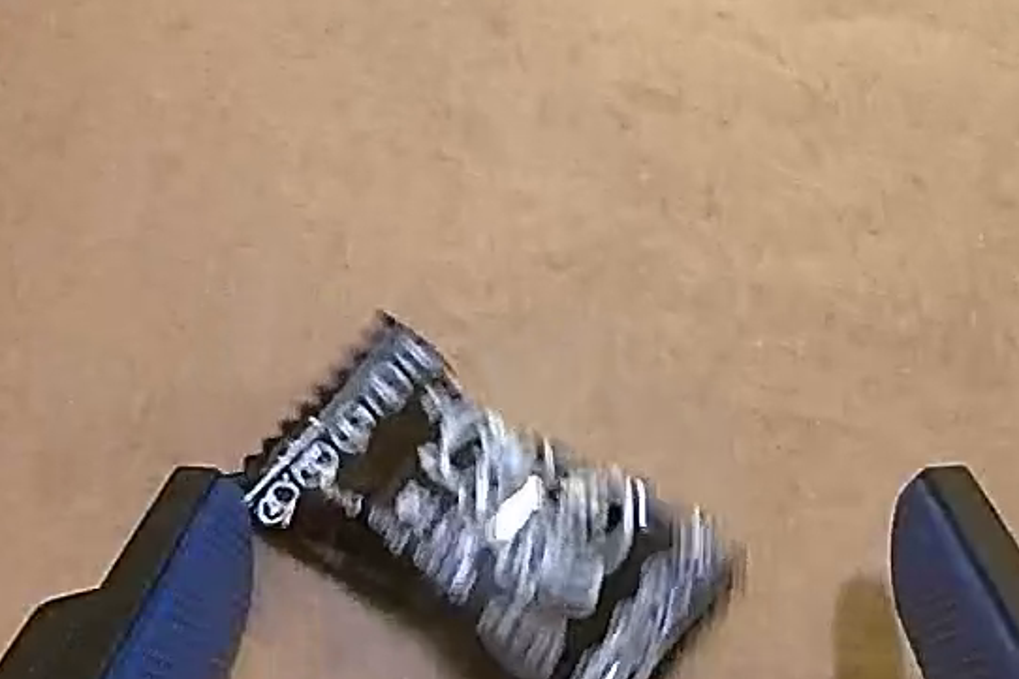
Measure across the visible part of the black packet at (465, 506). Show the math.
Real size ≈ 4.8 cm
Endpoints: (320, 388), (662, 667)
Size in the image = √((662 − 320)² + (667 − 388)²) = 441 px
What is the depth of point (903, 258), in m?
0.159
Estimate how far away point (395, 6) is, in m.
0.163
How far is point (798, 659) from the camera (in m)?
0.122
